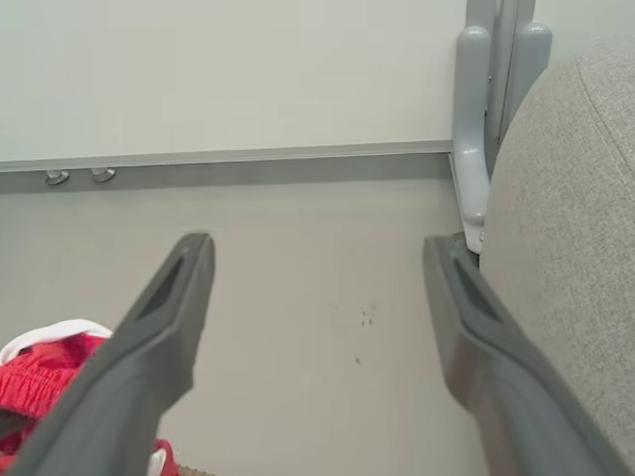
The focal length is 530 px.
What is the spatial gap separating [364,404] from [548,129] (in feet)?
1.076

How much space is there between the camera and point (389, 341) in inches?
23.18

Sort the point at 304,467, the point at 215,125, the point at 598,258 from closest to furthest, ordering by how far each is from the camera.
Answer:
the point at 598,258 → the point at 304,467 → the point at 215,125

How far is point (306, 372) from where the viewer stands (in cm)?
57.4

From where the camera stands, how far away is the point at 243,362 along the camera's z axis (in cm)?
59.4

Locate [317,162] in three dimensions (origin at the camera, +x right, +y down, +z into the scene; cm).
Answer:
(0.0, -12.3, 84.1)

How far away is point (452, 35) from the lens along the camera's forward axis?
2.033 ft

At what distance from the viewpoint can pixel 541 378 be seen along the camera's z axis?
3.04 inches

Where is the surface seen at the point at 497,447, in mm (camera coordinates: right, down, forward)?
(25, 29, 75)

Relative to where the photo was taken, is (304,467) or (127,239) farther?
(127,239)

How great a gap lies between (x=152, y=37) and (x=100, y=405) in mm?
669

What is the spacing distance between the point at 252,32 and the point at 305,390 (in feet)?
1.407

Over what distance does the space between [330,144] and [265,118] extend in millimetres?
100

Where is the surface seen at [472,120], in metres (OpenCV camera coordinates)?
(0.200, -0.152, 0.675)

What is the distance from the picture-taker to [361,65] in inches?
25.85

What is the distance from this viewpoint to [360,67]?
65.9 cm

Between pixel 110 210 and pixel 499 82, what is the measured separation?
1.966 ft

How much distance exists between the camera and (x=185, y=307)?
9.1 centimetres

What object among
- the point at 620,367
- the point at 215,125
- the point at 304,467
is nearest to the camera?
the point at 620,367

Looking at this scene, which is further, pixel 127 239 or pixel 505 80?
pixel 127 239

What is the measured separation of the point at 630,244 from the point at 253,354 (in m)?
0.437

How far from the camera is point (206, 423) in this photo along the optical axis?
549mm

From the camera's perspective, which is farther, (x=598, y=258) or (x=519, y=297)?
(x=519, y=297)
